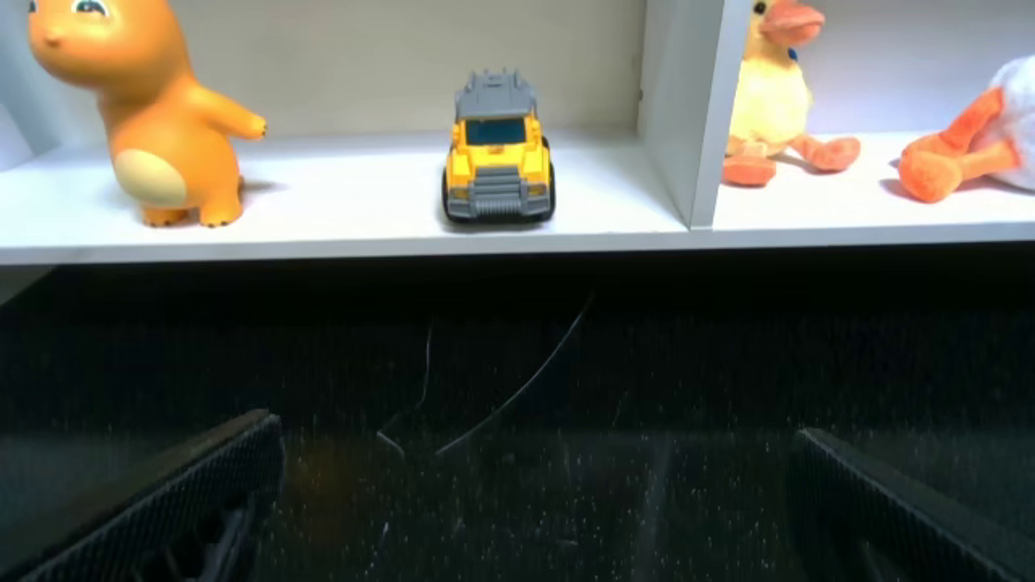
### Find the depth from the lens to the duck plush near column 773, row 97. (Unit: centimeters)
32.9 cm

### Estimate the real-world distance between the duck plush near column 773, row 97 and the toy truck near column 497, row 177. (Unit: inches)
7.6 in

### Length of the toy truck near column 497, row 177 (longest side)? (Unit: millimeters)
85 mm

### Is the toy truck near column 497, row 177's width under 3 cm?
no

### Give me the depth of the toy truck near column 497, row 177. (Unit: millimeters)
275 mm

